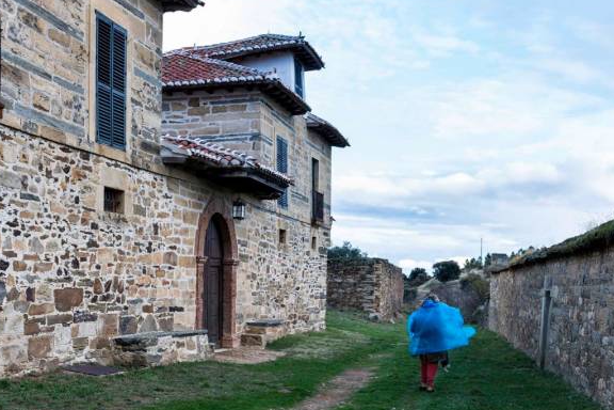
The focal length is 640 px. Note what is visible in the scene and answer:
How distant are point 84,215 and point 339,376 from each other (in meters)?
5.11

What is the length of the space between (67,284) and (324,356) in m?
6.46

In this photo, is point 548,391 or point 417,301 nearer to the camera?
point 548,391

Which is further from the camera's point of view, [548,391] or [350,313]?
[350,313]

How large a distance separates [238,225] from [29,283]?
6687 mm

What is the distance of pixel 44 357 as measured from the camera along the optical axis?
8.31 meters

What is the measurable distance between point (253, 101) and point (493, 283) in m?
12.5

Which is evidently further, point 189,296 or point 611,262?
point 189,296

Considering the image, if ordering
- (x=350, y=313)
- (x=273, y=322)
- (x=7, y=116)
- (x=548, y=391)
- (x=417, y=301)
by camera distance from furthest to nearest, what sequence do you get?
(x=417, y=301)
(x=350, y=313)
(x=273, y=322)
(x=548, y=391)
(x=7, y=116)

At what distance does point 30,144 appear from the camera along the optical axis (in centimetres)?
816

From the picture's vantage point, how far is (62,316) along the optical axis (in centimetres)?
870

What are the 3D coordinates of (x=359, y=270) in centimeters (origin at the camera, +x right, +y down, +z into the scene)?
(232, 288, 2817)

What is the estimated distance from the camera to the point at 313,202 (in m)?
20.3

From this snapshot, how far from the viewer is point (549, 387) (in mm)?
9529

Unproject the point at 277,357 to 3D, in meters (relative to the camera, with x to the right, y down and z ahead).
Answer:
(-0.59, 3.05, 12.90)

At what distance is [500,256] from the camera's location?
1378 inches

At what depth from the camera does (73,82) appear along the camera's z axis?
911cm

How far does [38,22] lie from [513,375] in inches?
361

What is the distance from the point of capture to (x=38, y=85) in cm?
836

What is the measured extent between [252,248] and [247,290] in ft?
3.32

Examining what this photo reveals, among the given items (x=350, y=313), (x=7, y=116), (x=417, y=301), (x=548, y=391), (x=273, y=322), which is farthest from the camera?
(x=417, y=301)

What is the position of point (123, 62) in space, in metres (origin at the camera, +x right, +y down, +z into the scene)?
(-2.93, -2.27, 10.36)

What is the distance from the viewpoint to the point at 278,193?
15.4 metres
